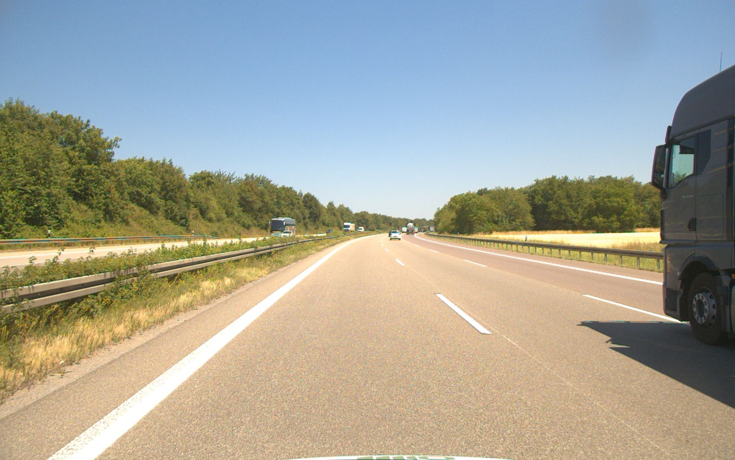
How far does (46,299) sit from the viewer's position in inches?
338

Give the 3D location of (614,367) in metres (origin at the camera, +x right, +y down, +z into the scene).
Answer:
(2.78, 1.55, 7.12)

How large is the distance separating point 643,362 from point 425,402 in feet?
10.7

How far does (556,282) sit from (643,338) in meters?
10.1

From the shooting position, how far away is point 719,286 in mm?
8506

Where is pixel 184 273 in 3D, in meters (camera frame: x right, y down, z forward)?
(-4.66, 1.10, 15.25)

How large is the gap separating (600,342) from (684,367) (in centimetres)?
157

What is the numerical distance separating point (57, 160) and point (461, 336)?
57.0m

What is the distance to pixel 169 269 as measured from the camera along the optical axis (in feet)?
47.1

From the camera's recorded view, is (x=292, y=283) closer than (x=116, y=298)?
No

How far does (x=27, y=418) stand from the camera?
4.97 meters

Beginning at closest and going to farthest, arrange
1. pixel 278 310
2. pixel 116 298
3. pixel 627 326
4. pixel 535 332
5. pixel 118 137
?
pixel 535 332, pixel 627 326, pixel 116 298, pixel 278 310, pixel 118 137

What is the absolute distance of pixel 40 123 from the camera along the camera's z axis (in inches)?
2492

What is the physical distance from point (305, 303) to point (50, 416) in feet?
26.7

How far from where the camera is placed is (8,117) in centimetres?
5838

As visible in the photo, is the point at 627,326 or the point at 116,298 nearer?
the point at 627,326

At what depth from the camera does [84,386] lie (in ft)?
19.8

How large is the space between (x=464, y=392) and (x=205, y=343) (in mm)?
3945

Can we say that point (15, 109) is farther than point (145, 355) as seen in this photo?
Yes

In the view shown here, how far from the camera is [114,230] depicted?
215 feet

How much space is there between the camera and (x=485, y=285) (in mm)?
17643

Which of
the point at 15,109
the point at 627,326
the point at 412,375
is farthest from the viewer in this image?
the point at 15,109

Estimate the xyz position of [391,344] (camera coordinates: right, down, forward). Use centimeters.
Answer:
(25, 153, 841)
